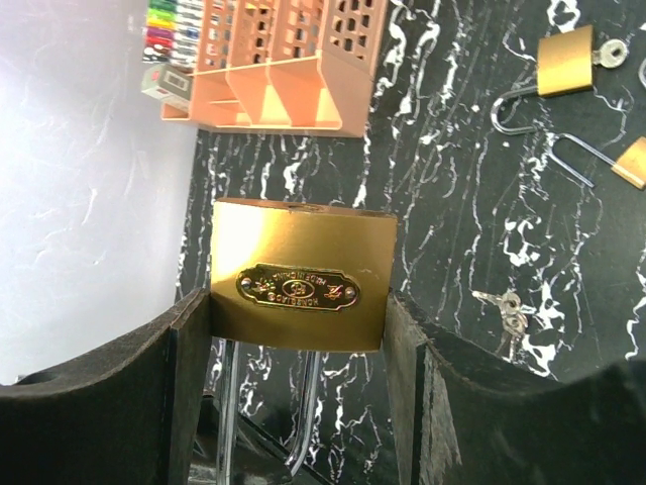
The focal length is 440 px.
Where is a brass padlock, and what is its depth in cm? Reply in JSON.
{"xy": [301, 255], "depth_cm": 13.1}
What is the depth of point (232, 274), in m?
0.133
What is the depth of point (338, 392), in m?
0.522
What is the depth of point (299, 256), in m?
0.131
